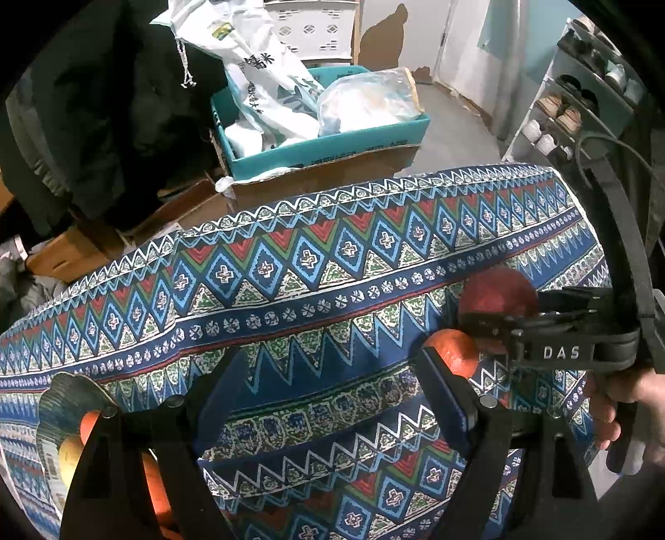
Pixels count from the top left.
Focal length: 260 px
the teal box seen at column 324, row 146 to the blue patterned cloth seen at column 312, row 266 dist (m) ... 0.215
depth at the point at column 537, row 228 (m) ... 0.262
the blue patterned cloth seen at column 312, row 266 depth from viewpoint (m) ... 0.208
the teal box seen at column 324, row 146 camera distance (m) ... 0.326
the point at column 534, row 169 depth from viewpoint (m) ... 0.285
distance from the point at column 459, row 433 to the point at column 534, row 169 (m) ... 0.429
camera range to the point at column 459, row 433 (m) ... 0.065
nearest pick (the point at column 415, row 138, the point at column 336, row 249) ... point at column 336, row 249
